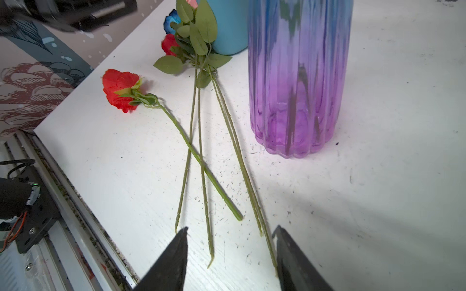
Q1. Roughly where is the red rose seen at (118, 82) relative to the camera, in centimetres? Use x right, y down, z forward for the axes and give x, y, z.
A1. (-23.5, -11.8, 33.8)

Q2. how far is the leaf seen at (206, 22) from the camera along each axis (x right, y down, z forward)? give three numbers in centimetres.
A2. (-4.8, -20.7, 30.0)

